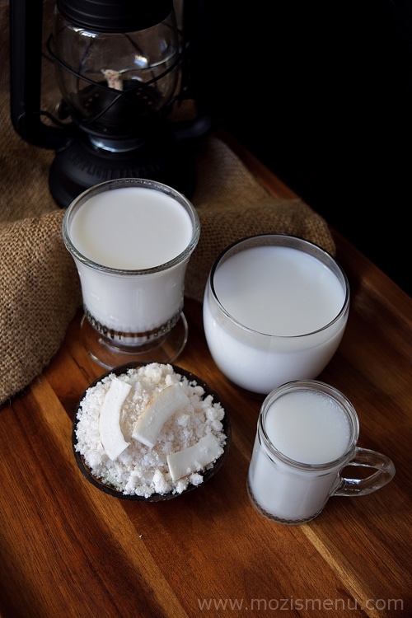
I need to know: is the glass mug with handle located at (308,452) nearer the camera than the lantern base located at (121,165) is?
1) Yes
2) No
1

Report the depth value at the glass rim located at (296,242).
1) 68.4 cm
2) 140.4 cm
1

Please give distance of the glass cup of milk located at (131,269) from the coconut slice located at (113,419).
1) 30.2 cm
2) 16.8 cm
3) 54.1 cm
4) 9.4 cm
4

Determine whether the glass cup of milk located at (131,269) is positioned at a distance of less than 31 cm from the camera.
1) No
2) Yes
1

